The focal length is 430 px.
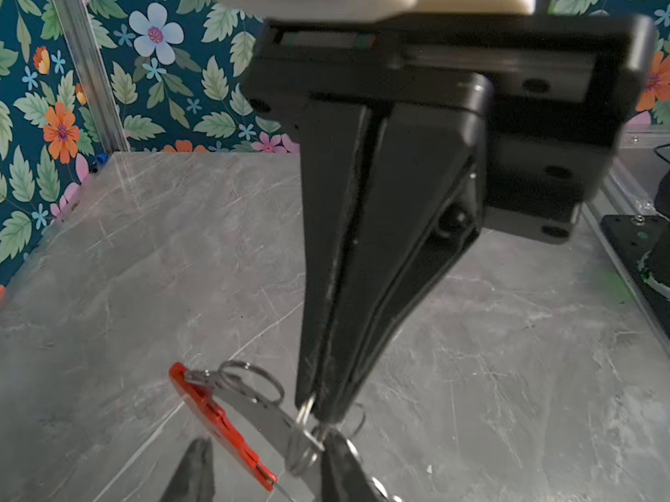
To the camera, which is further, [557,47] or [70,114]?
[70,114]

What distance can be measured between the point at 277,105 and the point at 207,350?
0.360 meters

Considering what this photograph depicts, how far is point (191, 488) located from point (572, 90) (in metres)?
0.115

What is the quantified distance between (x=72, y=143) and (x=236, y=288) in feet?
1.294

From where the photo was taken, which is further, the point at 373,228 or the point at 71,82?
the point at 71,82

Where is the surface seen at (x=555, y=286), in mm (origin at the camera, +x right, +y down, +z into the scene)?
(234, 34, 521)

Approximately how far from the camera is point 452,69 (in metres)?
0.113

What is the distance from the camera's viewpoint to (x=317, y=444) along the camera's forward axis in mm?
119

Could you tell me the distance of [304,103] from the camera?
12.6 centimetres

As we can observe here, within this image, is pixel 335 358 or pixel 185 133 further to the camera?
pixel 185 133

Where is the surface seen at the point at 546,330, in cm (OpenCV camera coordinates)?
(20.7, 7.3, 48.1)

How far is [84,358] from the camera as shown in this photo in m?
0.430

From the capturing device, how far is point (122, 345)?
0.442 m

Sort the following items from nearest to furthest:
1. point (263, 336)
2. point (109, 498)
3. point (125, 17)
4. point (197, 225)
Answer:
point (109, 498), point (263, 336), point (197, 225), point (125, 17)

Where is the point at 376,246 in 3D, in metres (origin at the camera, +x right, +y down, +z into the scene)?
(0.009, -0.001, 0.112)

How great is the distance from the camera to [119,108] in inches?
28.28

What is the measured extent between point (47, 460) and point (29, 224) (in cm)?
33.2

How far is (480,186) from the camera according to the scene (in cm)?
13.1

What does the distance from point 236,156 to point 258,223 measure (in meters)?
0.173

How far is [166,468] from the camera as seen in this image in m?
0.365

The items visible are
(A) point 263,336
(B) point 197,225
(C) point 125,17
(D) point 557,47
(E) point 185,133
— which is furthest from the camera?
(E) point 185,133

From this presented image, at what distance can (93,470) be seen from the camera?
35.9 cm

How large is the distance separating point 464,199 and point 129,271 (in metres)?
0.486
